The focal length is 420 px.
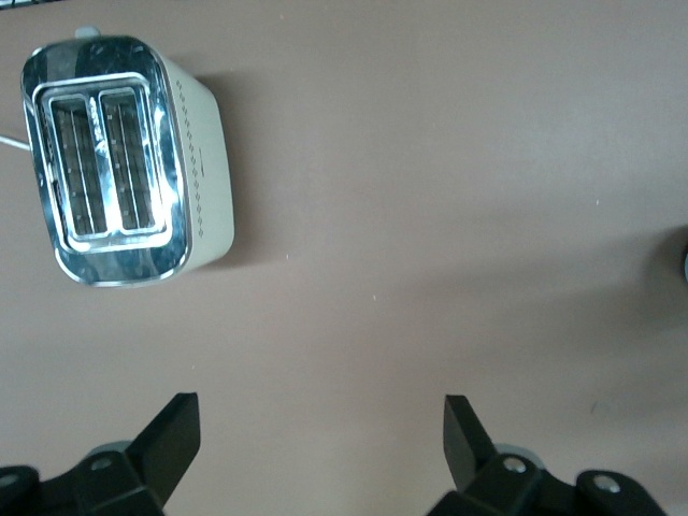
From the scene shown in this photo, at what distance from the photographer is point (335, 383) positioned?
24.80 inches

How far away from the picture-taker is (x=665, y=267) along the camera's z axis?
59.0 cm

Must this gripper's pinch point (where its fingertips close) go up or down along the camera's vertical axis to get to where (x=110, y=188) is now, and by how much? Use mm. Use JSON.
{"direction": "up", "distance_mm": 141}

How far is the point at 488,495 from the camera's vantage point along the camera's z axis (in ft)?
0.314

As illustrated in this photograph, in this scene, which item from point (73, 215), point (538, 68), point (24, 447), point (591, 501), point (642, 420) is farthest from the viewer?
point (24, 447)

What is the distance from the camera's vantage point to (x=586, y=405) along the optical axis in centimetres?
62.1

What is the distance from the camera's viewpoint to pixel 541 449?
633 mm

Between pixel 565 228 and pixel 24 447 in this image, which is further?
pixel 24 447

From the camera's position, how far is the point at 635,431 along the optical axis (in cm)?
62.4

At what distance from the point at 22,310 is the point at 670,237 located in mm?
961

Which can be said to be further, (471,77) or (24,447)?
(24,447)

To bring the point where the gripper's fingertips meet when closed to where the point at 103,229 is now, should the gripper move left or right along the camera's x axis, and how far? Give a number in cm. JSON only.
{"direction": "left", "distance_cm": 25.7}

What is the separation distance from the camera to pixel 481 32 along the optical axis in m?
0.555

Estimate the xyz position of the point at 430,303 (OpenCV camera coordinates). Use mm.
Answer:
(121, 60, 608)

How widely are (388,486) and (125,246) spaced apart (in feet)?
1.706

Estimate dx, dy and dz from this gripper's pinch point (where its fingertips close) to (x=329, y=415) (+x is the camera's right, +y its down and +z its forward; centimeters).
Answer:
(-1.7, 17.2, 47.3)

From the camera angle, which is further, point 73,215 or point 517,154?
point 517,154

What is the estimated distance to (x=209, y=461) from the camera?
2.147 ft

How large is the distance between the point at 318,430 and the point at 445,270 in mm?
312

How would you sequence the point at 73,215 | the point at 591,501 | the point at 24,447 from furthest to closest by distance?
the point at 24,447 > the point at 73,215 > the point at 591,501

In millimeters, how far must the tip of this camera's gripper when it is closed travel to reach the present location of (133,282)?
355

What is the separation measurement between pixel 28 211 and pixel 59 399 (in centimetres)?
29.4

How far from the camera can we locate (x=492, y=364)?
618 millimetres

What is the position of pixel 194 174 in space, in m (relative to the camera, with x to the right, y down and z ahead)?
(-0.166, -0.095, 0.449)

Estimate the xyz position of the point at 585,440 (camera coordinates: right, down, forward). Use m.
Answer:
(0.362, 0.271, 0.629)

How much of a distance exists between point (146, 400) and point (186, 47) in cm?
52.4

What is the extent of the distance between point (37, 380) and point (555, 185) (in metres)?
0.831
